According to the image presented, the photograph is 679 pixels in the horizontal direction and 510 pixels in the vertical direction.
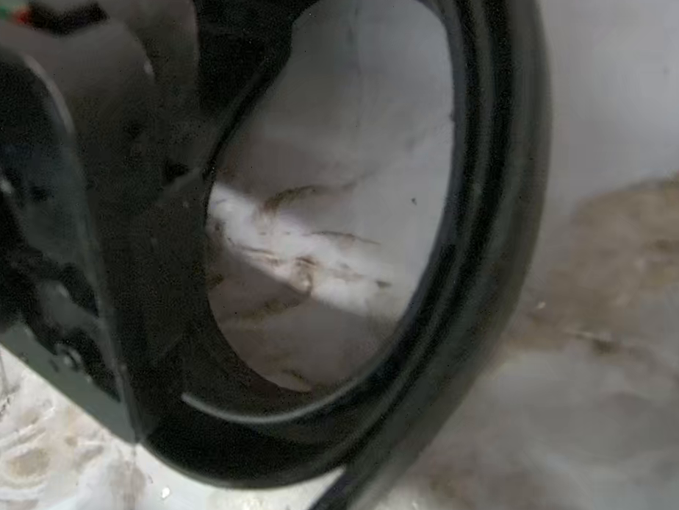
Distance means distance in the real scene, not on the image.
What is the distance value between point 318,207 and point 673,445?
0.090m

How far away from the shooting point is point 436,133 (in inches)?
5.09

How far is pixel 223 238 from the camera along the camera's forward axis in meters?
0.151

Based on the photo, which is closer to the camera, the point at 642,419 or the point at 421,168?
the point at 642,419

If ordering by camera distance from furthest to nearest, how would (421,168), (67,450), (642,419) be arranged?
1. (67,450)
2. (421,168)
3. (642,419)

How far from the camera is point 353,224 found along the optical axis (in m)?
0.135

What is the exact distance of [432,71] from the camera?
0.131 metres

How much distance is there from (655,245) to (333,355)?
7.2 centimetres

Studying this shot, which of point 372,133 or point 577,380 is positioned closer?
point 577,380

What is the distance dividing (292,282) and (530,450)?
0.068 meters

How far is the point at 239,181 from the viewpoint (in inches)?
5.93

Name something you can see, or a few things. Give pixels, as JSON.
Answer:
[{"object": "coil", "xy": [505, 182]}]

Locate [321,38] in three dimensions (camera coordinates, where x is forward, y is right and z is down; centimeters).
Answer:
(14.5, -0.6, -5.7)

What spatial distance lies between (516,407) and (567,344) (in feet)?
0.054

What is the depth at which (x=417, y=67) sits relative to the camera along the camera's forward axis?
0.133 m

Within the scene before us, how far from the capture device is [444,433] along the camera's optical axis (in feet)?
0.395

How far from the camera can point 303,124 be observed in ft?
0.473

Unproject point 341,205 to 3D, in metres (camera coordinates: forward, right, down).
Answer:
(0.137, -0.001, -0.012)
